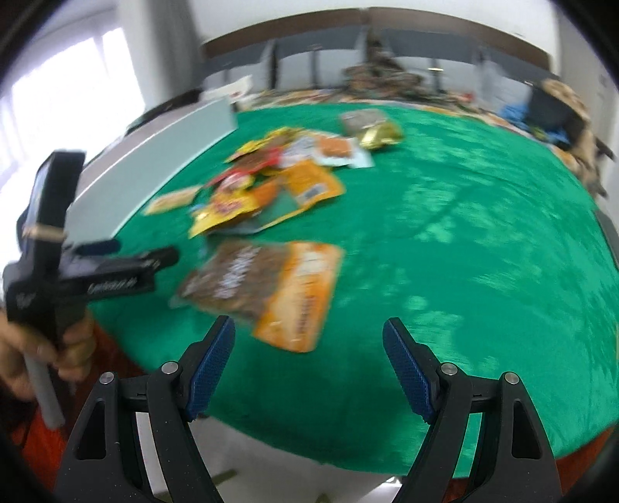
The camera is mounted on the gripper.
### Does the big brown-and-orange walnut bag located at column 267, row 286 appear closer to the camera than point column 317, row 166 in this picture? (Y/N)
Y

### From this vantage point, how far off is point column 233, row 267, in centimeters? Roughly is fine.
I'd say 19 cm.

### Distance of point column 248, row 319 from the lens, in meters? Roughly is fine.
About 0.17 m from the camera.

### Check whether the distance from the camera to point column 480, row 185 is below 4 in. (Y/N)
N

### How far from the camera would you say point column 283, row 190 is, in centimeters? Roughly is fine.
Somewhere near 27 cm.

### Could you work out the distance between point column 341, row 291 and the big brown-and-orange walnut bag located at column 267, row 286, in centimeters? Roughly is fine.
6 cm or so.

